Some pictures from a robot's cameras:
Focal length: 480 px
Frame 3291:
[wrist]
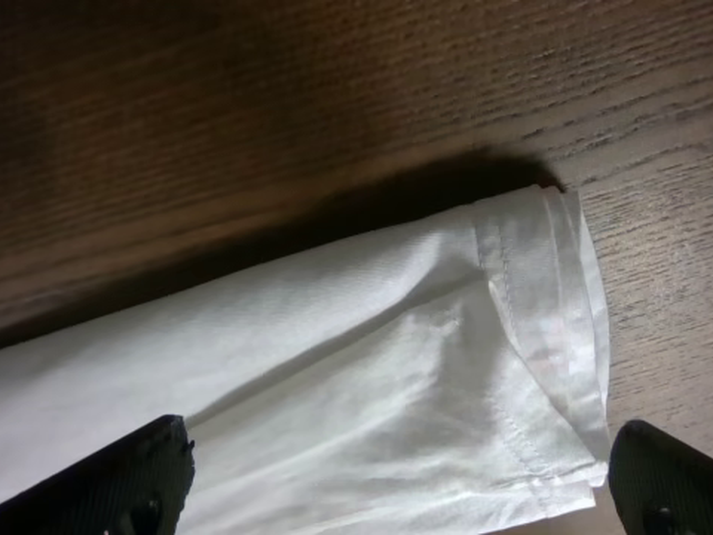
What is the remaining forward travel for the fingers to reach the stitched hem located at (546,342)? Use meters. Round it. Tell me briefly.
0.04 m more.
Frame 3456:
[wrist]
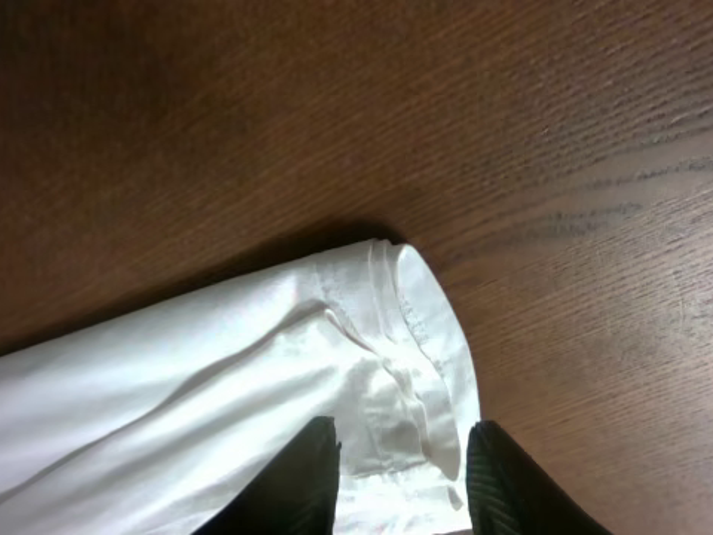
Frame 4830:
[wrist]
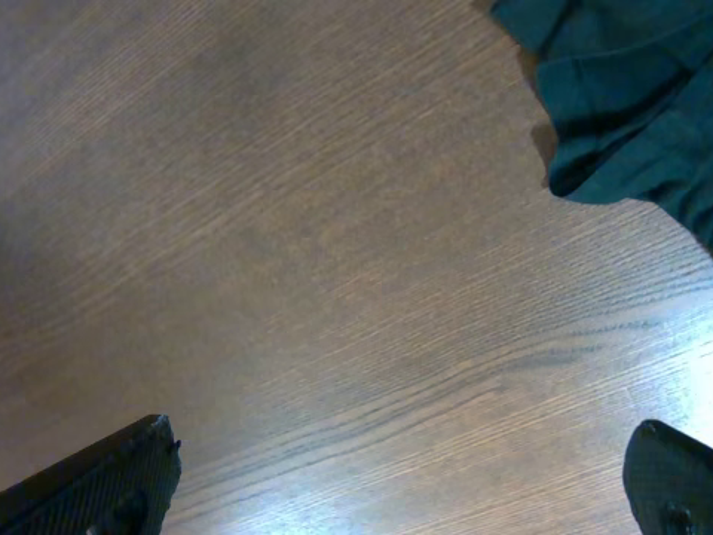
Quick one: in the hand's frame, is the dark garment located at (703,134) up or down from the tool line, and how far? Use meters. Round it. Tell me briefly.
0.03 m up.
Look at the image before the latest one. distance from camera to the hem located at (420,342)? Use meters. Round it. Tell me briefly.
Looks like 0.18 m.
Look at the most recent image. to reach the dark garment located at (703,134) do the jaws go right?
Yes
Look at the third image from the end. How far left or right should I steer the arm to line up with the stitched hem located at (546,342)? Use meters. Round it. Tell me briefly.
That's 0.04 m to the right.
